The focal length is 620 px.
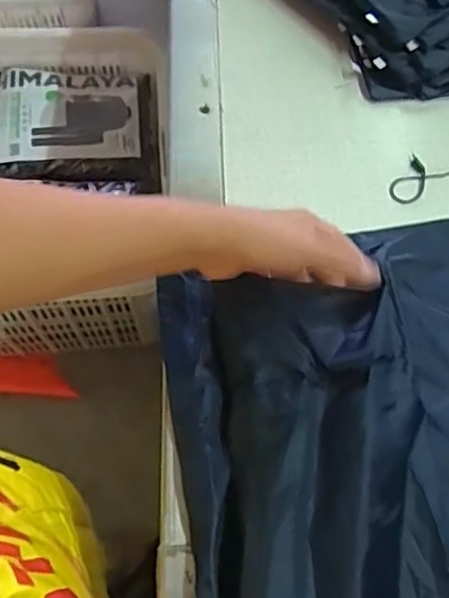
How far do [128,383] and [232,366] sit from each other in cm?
86.6

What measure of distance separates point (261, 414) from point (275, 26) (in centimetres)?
44.6

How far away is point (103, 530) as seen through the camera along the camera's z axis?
118.6 cm

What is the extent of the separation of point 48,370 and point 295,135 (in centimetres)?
85.7

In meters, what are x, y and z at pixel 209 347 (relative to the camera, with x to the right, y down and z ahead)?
(-0.010, 0.036, 0.467)

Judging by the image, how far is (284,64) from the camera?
63.2cm

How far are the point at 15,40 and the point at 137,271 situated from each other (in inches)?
38.57

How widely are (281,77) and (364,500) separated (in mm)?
426

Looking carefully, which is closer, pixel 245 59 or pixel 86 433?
pixel 245 59

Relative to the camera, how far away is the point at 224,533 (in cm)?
42.0

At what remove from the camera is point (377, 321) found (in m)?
0.437

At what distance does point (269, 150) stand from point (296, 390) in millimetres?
260

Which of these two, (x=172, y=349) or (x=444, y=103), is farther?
(x=444, y=103)

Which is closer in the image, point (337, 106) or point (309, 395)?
point (309, 395)

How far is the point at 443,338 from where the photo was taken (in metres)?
0.489

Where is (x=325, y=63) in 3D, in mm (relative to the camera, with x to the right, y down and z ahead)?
(106, -247, 627)

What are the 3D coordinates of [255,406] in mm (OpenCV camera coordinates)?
(21, 72, 423)

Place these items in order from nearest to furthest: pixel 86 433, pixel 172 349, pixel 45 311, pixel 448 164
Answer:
pixel 172 349
pixel 448 164
pixel 45 311
pixel 86 433

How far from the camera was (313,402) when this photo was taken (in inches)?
16.55

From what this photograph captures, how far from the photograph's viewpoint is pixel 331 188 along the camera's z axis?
22.14 inches

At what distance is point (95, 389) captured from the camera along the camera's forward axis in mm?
1283

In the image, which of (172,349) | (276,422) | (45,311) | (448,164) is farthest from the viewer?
(45,311)

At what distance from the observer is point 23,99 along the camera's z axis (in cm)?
122.0
